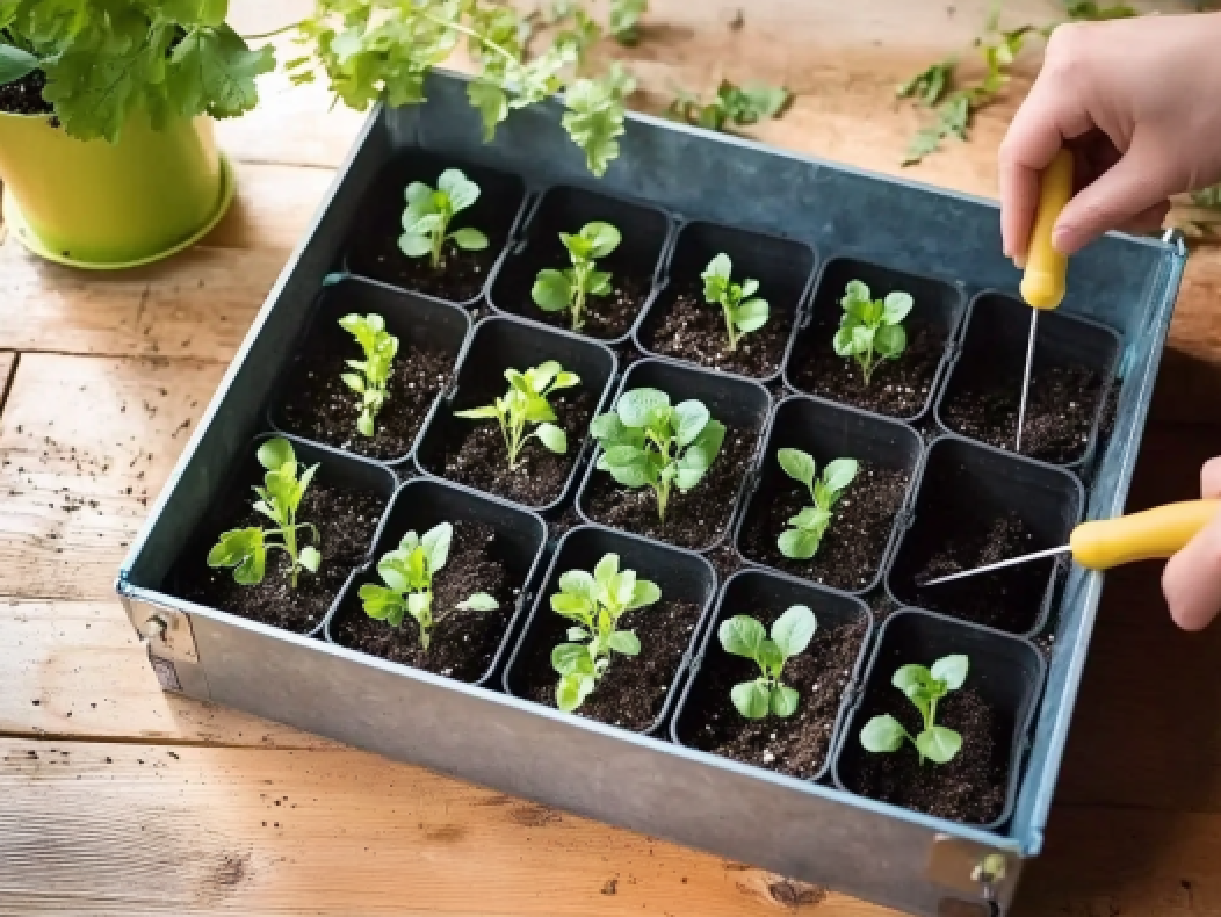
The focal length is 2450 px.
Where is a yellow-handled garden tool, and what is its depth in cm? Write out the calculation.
Position in the image: (1045, 263)
Opposite edges: (1017, 451), (1061, 149)
Span in pixels = √((1061 − 1017)² + (451 − 149)²) = 305 px
Actual span ≈ 12.9 cm
Depth = focal length × actual span ÷ span in pixels = 2450 × 12.9 ÷ 305 = 103.6 cm
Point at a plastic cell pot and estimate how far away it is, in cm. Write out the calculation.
Position in the image: (240, 507)
Opposite edges: (168, 586), (393, 474)
Span in pixels = √((393 − 168)² + (586 − 474)²) = 251 px
Actual span ≈ 11.2 cm
Depth = focal length × actual span ÷ span in pixels = 2450 × 11.2 ÷ 251 = 109.3 cm
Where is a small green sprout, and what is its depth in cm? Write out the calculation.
Position in the image: (595, 625)
Opposite edges: (565, 711), (620, 558)
Span in pixels = √((620 − 565)² + (711 − 558)²) = 163 px
Actual span ≈ 6.8 cm
Depth = focal length × actual span ÷ span in pixels = 2450 × 6.8 ÷ 163 = 102.2 cm
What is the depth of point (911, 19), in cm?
130.1
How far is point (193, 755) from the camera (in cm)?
104.4
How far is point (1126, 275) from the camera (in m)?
1.13
